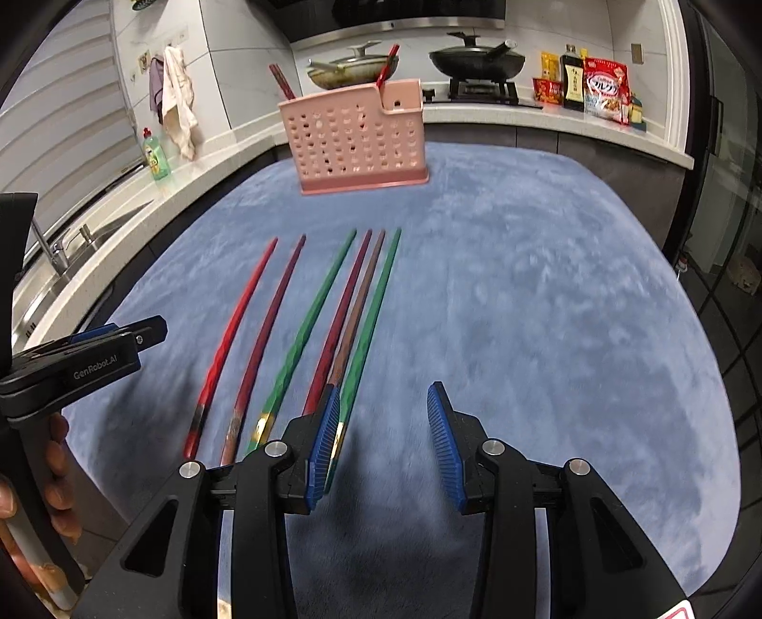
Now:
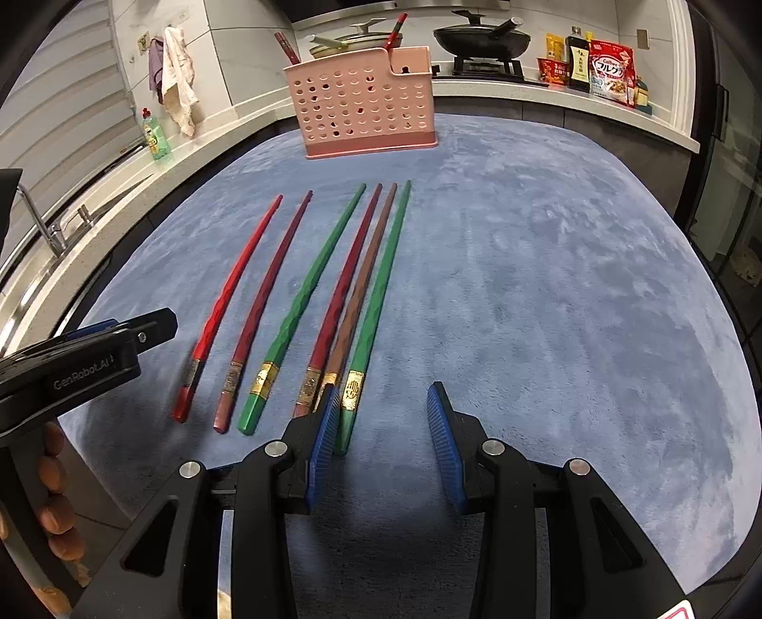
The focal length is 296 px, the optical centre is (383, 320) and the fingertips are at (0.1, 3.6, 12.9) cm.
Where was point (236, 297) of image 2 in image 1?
[236, 346]
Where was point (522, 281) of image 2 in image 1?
[497, 336]
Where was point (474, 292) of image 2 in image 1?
[451, 348]
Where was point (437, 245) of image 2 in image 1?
[420, 299]
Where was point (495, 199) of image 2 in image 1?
[479, 246]
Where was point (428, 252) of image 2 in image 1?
[411, 306]
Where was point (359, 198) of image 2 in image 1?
[349, 246]
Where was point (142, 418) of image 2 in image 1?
[152, 453]
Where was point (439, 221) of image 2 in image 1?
[423, 272]
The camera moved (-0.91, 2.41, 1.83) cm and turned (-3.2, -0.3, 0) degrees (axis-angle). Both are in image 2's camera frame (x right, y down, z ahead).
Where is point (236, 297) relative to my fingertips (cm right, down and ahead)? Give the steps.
Match in image 1: (236, 346)
Lens distortion: too large to triangulate
Depth ≈ 19.1 cm
Right of the camera ≈ -10.4 cm
Down from the camera ≈ -1.6 cm
Offset = (right, down, depth) − fingertips = (-10.4, -1.6, 19.1) − (0.1, 3.6, 12.9) = (-10.5, -5.2, 6.2) cm
Between the fingers? no
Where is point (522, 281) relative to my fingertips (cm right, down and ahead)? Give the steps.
Match in image 1: (497, 336)
Lens distortion: too large to triangulate
Depth ≈ 16.6 cm
Right of the camera ≈ 8.6 cm
Down from the camera ≈ -2.4 cm
Offset = (right, down, depth) − fingertips = (8.6, -2.4, 16.6) − (0.1, 3.6, 12.9) = (8.5, -6.0, 3.7) cm
Between the fingers? no
